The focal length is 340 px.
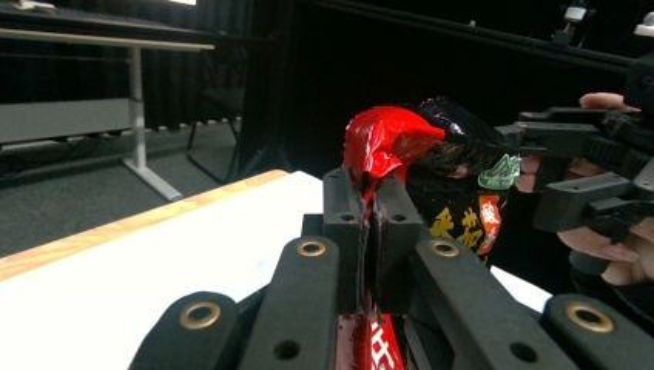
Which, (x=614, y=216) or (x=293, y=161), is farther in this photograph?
(x=293, y=161)

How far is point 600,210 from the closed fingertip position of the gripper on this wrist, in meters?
0.128

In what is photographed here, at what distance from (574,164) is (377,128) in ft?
0.685

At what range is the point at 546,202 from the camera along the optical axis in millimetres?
159

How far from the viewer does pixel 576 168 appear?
0.234m

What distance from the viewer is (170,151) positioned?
212.5cm

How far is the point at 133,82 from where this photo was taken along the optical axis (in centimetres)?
157.8

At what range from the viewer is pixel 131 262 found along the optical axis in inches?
15.76

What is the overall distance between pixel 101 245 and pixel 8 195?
4.974 ft

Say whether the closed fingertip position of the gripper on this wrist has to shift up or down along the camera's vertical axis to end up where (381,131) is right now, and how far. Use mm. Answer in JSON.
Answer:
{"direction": "up", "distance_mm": 23}

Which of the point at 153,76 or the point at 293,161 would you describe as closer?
the point at 293,161

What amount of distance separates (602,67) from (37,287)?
1.204 metres

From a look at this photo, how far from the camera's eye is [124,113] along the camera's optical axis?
1650 mm

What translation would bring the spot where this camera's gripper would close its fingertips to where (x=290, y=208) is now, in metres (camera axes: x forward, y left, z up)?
(0.473, 0.073, -0.034)

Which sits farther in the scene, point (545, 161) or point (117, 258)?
point (117, 258)

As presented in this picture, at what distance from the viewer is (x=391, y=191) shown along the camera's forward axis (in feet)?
0.296

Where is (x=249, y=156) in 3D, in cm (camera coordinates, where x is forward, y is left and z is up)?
(174.4, 40.6, 15.1)

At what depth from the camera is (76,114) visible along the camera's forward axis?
149.4 cm

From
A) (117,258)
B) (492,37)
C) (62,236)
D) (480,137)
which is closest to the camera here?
(480,137)

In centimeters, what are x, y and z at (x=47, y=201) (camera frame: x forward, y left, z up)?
(146.7, 123.8, -7.0)

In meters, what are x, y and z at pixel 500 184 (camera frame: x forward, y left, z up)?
(0.165, -0.086, 0.001)

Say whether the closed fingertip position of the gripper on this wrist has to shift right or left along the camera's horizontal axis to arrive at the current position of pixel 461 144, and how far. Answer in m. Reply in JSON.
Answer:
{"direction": "right", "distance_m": 0.044}

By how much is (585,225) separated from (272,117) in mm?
1492

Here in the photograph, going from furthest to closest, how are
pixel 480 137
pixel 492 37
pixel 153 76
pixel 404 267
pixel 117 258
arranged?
pixel 153 76 → pixel 492 37 → pixel 117 258 → pixel 480 137 → pixel 404 267

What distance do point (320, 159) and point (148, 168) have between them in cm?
103.6

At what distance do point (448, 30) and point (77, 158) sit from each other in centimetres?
195.2

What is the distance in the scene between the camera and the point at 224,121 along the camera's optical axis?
2832mm
